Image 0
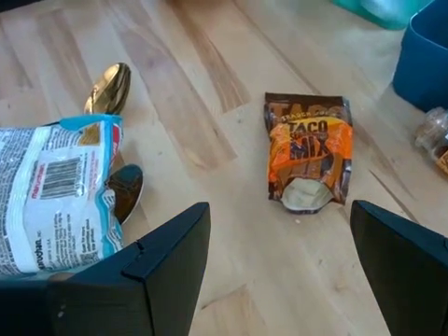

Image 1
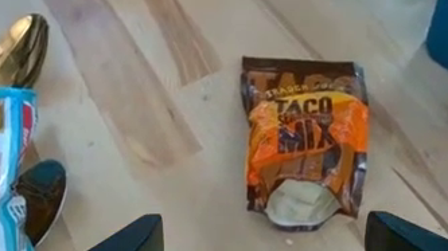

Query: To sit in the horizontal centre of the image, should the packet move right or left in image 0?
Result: Left.
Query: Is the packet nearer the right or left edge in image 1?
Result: Right.
